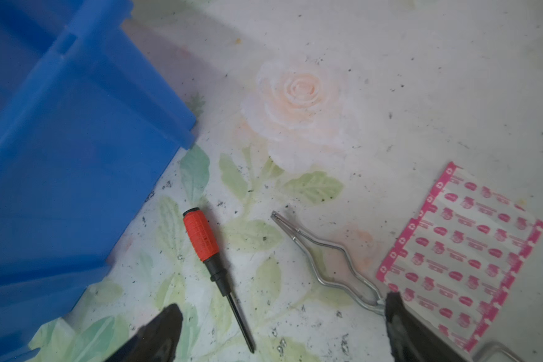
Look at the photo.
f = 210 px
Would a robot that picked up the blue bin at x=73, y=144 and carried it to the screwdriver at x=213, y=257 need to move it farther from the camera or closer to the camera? farther
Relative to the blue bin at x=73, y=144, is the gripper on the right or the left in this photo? right
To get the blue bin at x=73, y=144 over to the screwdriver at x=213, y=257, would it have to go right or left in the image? right
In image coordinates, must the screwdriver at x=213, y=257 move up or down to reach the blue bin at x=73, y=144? up
